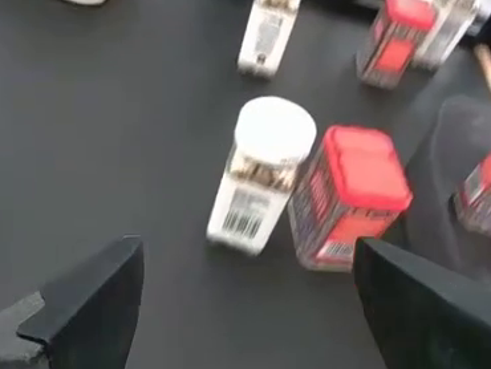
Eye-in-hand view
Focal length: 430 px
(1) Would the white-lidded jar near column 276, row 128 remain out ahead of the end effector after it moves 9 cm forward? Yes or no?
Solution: yes
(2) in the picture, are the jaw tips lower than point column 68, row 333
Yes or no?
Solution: No.
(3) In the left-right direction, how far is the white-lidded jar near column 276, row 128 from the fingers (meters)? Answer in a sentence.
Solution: Compared with the fingertips, the white-lidded jar near column 276, row 128 sits off to the side by 0.03 m right.
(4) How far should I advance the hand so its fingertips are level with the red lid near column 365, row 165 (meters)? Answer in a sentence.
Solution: Measured along the approach axis, the fingertips are short of the red lid near column 365, row 165 by 0.17 m.
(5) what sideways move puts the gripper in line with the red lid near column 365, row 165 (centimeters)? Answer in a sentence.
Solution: The lateral move that lines the hand up with the red lid near column 365, row 165 is 9 cm right.
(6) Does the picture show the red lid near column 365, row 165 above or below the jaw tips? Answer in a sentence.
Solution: In the picture, the red lid near column 365, row 165 is above the jaw tips.
